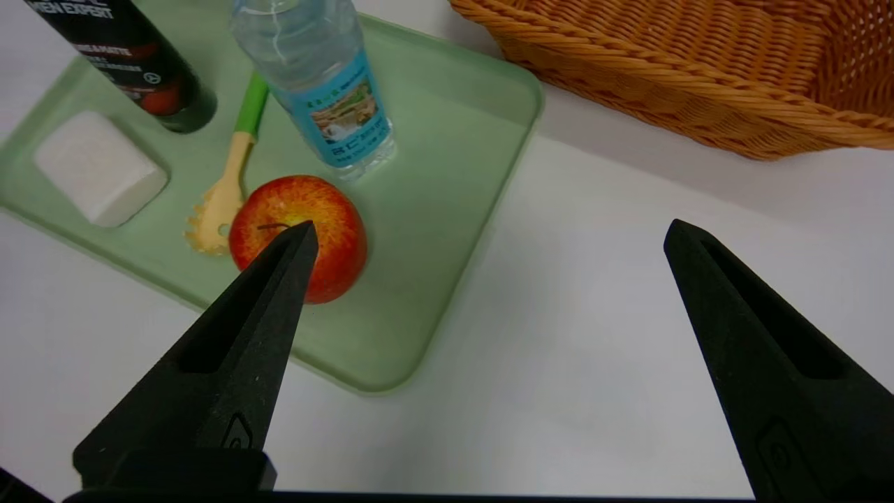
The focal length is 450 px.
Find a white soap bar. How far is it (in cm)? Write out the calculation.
Position in the image: (91, 161)
Endpoints: (58, 128), (139, 209)
Apparent span = sqrt((139 - 58)^2 + (209 - 128)^2) = 115 px
Real span: about 8.6 cm
Depth = focal length * real span / apparent span = 450 * 8.6 / 115 = 33.7 cm
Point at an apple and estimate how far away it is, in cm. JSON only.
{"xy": [293, 200], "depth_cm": 26.2}
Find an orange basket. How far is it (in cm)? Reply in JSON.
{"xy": [808, 77], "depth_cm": 33.2}
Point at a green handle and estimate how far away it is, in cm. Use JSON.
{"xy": [253, 89], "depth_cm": 35.8}
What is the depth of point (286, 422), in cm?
29.2
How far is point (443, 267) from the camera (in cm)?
31.6
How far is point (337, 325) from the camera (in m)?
0.308
